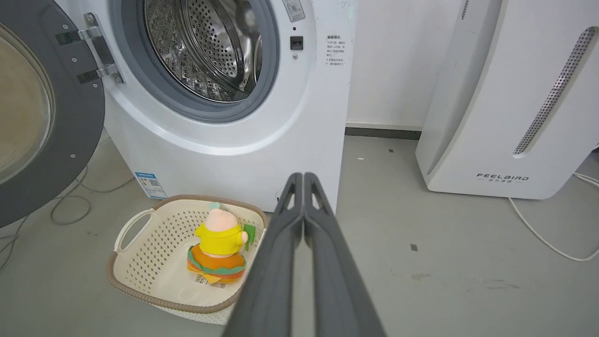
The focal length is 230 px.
How long would a straight line from the white appliance @ (491, 116) to the spot at pixel (75, 208) be?
A) 886 millimeters
B) 1286 millimeters
C) 611 millimeters
D) 421 millimeters
B) 1286 millimeters
From where this photo was taken, how far away is the white appliance @ (491, 116)?
A) 1242 millimeters
B) 547 millimeters
C) 824 millimeters
D) 1870 millimeters
B) 547 millimeters
Find out if the spot at pixel (142, 24) is farther than 200 millimeters from the camera
A) Yes
B) No
A) Yes
If I'm looking through this camera, how far away is the spot at pixel (208, 62)?
A) 178 millimeters
B) 816 millimeters
C) 381 millimeters
B) 816 millimeters
Where along the depth axis is the spot at pixel (128, 135), counting from the camera?
A) 837 millimeters
B) 1201 millimeters
C) 584 millimeters
C) 584 millimeters
What's the 3D distance the spot at pixel (156, 61) to the spot at pixel (142, 24)?
A) 155 millimeters
B) 76 millimeters
C) 18 millimeters
D) 37 millimeters
B) 76 millimeters
How far from the camera would you say the spot at pixel (75, 208) is?
A) 769 millimeters
B) 548 millimeters
A) 769 millimeters
